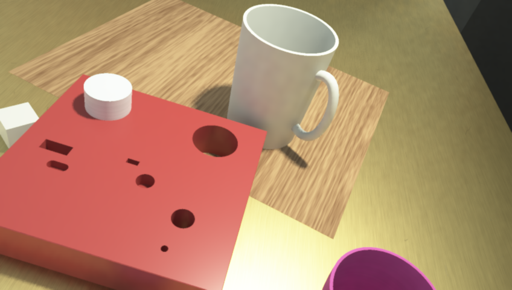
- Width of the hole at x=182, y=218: 2 cm
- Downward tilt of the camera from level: 41 deg
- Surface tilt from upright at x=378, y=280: 6 deg
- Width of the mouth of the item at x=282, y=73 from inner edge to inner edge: 9 cm
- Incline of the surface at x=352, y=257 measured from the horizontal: 88 deg
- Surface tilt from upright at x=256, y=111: 3 deg
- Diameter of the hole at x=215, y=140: 4 cm
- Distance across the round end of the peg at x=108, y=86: 4 cm
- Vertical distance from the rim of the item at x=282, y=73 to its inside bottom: 12 cm
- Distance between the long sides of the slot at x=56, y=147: 1 cm
